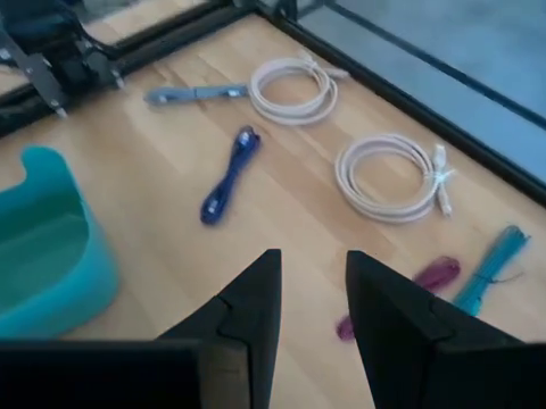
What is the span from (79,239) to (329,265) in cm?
32.4

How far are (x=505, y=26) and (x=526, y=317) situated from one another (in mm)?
2225

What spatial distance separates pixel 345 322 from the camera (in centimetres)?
41.6

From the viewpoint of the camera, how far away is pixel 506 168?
50.8 cm

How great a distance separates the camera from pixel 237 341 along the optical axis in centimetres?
5.8

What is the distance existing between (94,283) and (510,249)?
47.5 centimetres

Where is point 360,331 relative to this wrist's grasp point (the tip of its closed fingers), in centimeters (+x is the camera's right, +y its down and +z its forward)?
(0.8, 1.4, -1.6)

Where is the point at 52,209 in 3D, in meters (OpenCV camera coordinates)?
(-0.280, 0.007, 0.477)

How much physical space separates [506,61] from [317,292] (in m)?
2.029

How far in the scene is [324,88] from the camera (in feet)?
2.001

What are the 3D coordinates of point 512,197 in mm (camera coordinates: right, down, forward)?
(330, -10, 498)

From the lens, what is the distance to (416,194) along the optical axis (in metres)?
0.508

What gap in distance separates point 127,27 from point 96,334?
0.581 metres

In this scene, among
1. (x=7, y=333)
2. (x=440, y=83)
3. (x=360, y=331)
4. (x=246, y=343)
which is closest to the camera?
(x=246, y=343)

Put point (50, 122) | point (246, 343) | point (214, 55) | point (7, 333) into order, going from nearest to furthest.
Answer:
point (246, 343)
point (7, 333)
point (50, 122)
point (214, 55)

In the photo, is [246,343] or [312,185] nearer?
[246,343]

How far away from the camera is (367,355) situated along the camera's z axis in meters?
0.088

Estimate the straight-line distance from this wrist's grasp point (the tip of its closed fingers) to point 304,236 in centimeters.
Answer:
37.2

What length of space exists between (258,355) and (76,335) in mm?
437

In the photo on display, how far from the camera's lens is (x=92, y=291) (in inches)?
14.97

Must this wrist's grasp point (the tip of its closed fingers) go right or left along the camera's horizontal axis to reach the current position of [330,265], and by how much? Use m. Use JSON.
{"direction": "right", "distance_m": 0.058}

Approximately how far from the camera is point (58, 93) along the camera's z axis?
59.9 cm

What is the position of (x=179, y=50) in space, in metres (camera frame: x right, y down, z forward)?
(-0.175, -0.288, 0.693)

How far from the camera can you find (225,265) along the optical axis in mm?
462

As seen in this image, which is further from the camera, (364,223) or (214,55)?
(214,55)

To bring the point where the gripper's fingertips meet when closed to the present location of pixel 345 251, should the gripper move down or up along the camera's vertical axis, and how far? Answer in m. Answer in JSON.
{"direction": "down", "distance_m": 0.042}

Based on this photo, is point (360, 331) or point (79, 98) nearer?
point (360, 331)
